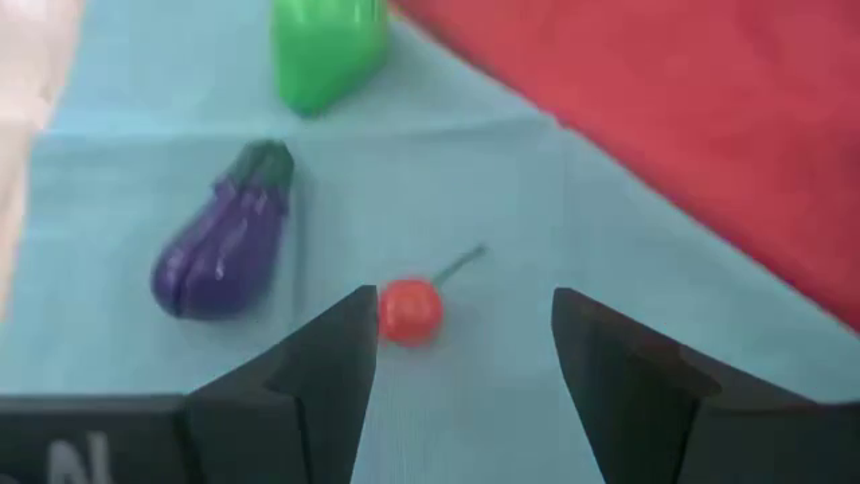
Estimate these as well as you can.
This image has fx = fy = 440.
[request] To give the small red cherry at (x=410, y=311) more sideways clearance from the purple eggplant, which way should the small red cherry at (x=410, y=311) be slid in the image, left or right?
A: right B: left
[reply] A
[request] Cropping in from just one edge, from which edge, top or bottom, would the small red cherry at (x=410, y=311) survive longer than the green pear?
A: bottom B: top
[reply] B
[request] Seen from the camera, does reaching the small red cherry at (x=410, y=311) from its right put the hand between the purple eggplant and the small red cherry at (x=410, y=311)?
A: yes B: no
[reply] B
